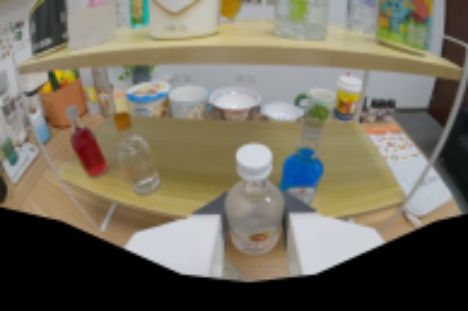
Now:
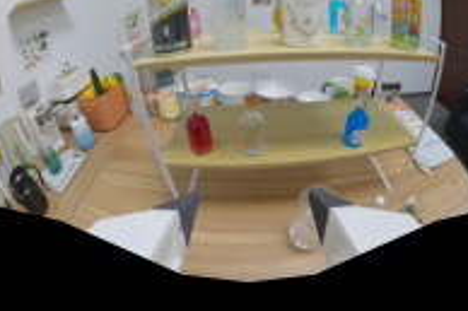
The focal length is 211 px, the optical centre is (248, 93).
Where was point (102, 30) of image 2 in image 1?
hidden
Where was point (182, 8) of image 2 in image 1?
[46, 0]
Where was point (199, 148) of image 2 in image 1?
[88, 169]
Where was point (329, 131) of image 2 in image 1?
hidden
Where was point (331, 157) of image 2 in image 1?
hidden
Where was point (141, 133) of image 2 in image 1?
hidden
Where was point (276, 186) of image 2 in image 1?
hidden
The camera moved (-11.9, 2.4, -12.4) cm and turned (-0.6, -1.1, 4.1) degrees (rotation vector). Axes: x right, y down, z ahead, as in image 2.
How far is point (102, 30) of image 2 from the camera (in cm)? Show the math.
In image 1: hidden, so can't triangulate
Estimated depth ≈ 103.6 cm
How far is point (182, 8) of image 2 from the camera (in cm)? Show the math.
In image 1: (46, 0)
Lens distortion: too large to triangulate
Estimated depth ≈ 24.0 cm
